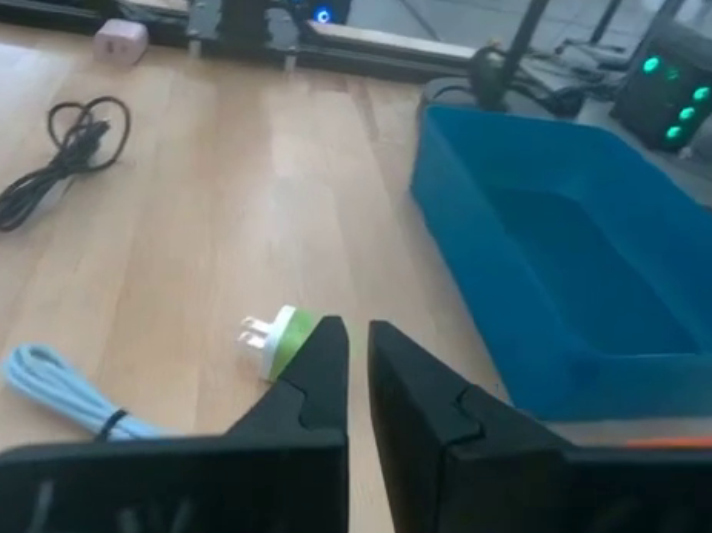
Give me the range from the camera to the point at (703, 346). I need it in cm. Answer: 35.6 centimetres.
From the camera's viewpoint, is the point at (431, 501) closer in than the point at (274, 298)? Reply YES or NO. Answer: YES.
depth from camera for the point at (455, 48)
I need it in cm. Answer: 72.5 centimetres.
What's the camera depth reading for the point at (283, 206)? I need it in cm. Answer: 37.1 centimetres.
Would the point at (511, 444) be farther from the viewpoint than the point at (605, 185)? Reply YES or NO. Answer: NO.
